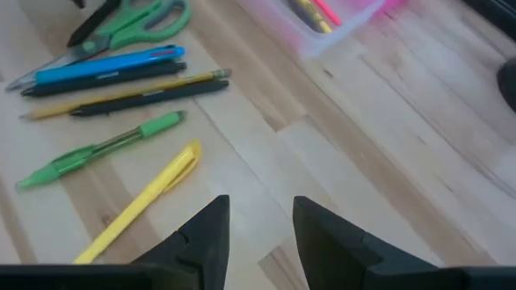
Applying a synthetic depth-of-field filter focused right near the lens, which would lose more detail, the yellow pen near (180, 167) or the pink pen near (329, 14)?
the pink pen
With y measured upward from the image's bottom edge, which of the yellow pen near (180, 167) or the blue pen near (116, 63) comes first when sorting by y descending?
the blue pen
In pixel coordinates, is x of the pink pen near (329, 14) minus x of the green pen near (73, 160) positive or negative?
positive
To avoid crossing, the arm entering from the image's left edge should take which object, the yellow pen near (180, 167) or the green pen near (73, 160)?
the green pen
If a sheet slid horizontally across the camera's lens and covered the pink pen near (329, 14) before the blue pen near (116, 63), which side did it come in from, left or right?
right
